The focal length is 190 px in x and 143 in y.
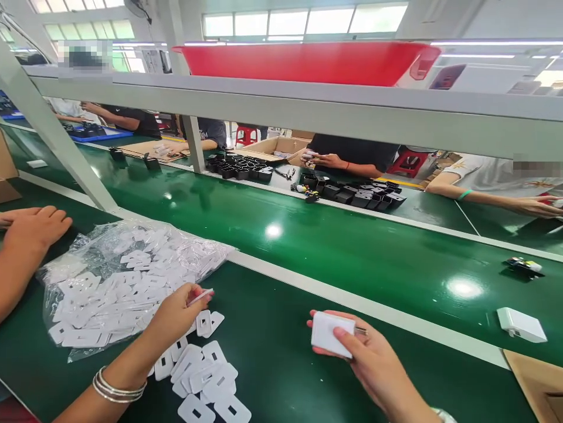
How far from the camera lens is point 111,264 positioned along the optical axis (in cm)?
42.2

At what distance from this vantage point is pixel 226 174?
0.878 meters

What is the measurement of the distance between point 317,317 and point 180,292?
215 mm

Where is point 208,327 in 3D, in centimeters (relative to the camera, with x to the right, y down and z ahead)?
(-13.1, 27.2, 33.9)

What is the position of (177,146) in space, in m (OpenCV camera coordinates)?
(-0.523, -0.434, 0.924)

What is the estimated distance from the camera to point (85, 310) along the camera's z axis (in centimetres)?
32.0

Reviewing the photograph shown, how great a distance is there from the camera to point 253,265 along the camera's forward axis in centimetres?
47.6

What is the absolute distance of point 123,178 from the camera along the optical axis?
6.108ft

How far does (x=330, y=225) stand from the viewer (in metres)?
0.675

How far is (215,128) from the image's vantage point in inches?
47.60

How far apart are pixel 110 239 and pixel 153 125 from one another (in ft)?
5.608

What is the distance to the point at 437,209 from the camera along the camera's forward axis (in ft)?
2.977

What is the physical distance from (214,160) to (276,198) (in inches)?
16.73

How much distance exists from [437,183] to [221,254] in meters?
1.132

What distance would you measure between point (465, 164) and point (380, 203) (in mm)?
653

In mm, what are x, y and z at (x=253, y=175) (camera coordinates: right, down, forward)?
(-134, -224, 897)

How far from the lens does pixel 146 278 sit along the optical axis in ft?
1.280
